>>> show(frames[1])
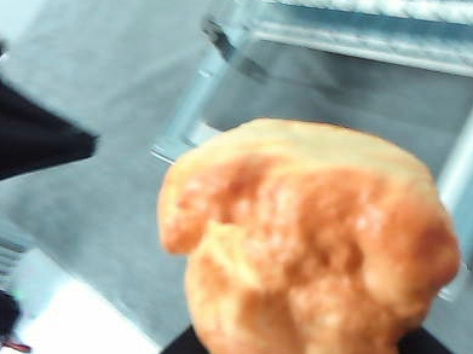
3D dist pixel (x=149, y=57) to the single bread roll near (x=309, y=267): 576 mm
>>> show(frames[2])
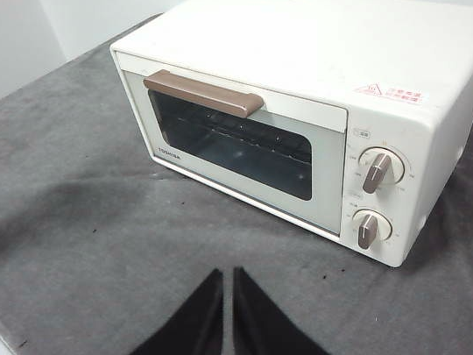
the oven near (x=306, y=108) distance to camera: 345 mm
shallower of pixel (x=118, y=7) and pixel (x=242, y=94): pixel (x=242, y=94)
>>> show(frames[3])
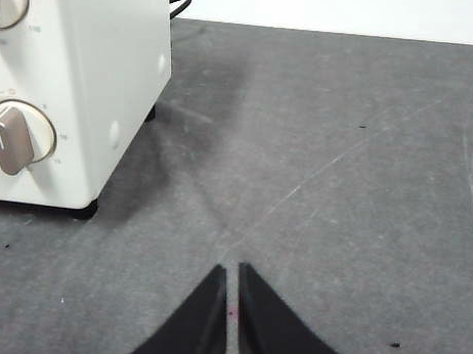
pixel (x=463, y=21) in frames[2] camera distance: 382 mm
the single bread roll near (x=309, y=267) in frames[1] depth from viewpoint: 79 mm
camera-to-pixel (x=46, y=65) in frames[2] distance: 1396 mm
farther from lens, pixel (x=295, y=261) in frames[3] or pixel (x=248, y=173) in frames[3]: pixel (x=248, y=173) in frames[3]
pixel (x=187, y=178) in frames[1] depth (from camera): 87 mm
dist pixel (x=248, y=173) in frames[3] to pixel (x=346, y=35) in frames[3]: 389 mm
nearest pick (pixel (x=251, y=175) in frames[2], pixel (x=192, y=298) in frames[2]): pixel (x=192, y=298) in frames[2]
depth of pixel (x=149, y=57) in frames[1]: 626 mm
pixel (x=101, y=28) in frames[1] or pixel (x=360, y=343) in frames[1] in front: pixel (x=360, y=343) in frames[1]
